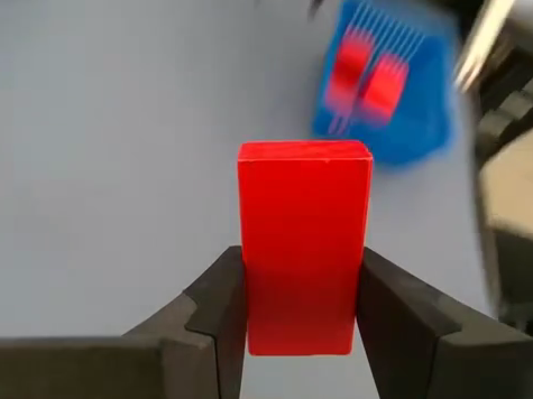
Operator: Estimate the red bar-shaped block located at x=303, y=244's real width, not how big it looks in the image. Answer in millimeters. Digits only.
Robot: 30
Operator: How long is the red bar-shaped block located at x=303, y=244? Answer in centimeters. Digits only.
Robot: 6.0
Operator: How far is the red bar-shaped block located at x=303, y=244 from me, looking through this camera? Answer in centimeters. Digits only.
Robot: 9.0
